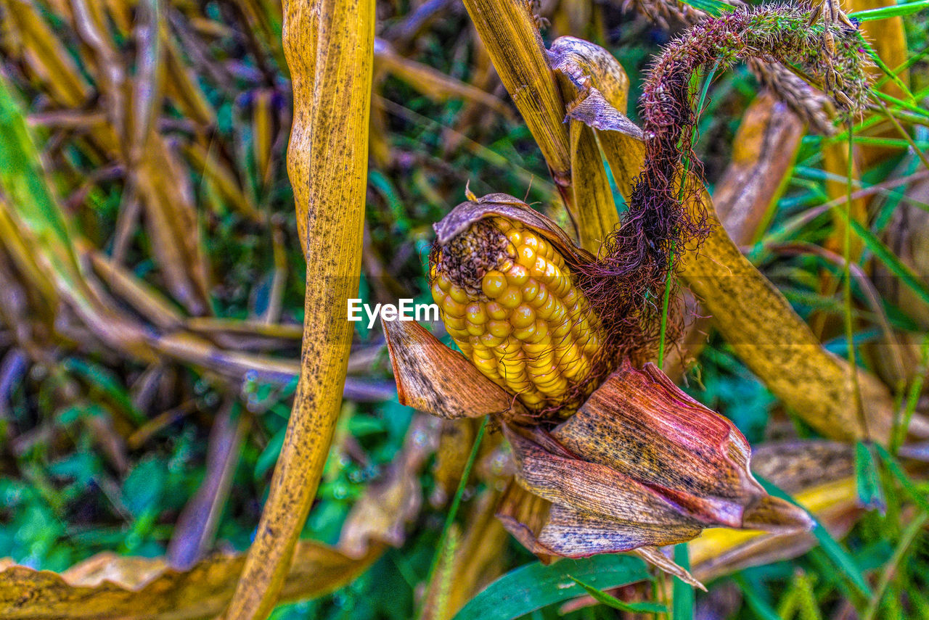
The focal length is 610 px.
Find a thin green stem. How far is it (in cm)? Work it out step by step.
Pixel: (848, 289)
Opposite edges: (850, 131), (866, 437)
Apparent span = sqrt((866 - 850)^2 + (437 - 131)^2) = 306 px
Real span ≈ 16.3 cm
Depth = focal length * real span / apparent span = 610 * 16.3 / 306 = 32.5 cm
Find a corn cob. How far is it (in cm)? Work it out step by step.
Pixel: (517, 312)
Opposite edges: (461, 232), (577, 397)
Apparent span = sqrt((577 - 461)^2 + (397 - 232)^2) = 202 px
Real span ≈ 7.4 cm
Depth = focal length * real span / apparent span = 610 * 7.4 / 202 = 22.3 cm
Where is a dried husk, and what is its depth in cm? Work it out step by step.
Pixel: (636, 475)
Opposite edges: (517, 478), (803, 511)
Apparent span = sqrt((803 - 517)^2 + (511 - 478)^2) = 288 px
Real span ≈ 11.5 cm
Depth = focal length * real span / apparent span = 610 * 11.5 / 288 = 24.4 cm
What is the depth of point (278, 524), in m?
0.291
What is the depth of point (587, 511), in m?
0.254
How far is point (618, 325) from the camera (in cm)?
26.6
